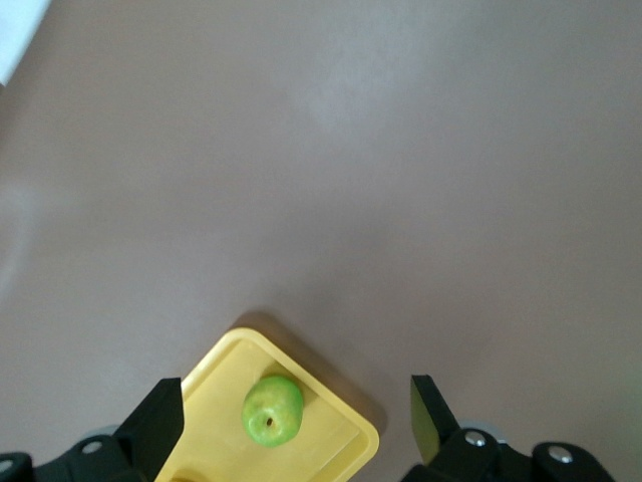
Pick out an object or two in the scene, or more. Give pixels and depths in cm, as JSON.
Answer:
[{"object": "apple", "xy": [273, 412], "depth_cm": 47.1}]

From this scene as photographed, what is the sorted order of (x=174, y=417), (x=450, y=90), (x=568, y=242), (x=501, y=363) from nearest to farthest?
1. (x=174, y=417)
2. (x=450, y=90)
3. (x=568, y=242)
4. (x=501, y=363)

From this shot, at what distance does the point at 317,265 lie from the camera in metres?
0.506

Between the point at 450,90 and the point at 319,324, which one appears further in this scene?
the point at 319,324

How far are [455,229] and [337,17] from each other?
11.42 inches

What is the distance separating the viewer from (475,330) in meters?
0.521

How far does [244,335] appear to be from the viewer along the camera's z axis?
497 millimetres

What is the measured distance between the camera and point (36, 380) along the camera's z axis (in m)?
0.549

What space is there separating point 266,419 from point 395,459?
8.70 inches

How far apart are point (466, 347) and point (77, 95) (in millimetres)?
591

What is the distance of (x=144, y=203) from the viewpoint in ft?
1.618

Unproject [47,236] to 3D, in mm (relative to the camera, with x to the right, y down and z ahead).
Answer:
(-361, -8, 504)

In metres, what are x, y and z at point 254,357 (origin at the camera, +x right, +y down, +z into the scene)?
(-0.095, 0.158, 0.531)

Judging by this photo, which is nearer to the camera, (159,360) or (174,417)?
(174,417)

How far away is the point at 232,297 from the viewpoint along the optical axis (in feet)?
1.698

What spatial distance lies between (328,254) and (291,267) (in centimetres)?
5.1

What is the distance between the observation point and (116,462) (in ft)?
0.321

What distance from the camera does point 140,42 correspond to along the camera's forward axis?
453mm
